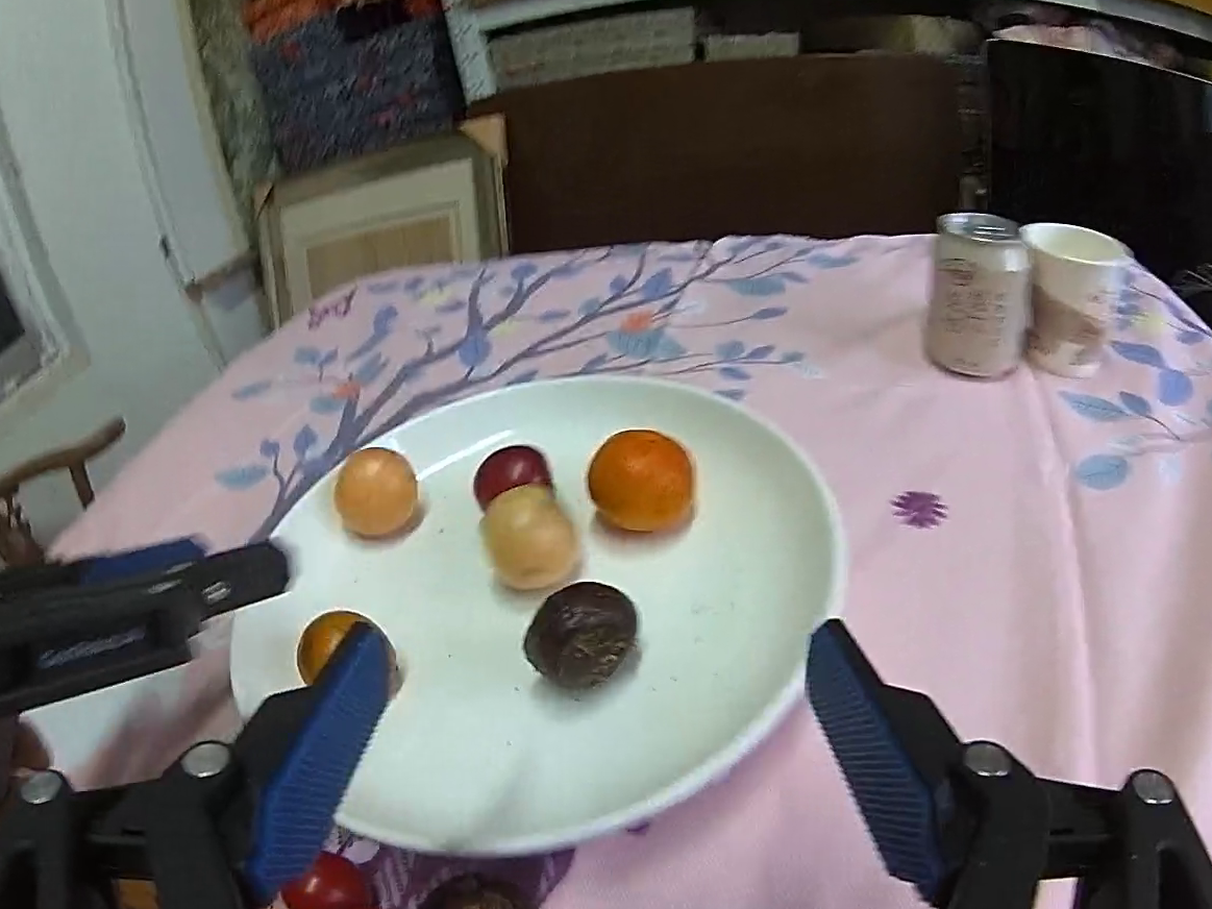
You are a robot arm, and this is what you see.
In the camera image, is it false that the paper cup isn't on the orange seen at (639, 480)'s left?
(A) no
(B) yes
(A) no

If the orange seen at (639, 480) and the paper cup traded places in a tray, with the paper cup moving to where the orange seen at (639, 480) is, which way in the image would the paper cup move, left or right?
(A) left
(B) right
(A) left

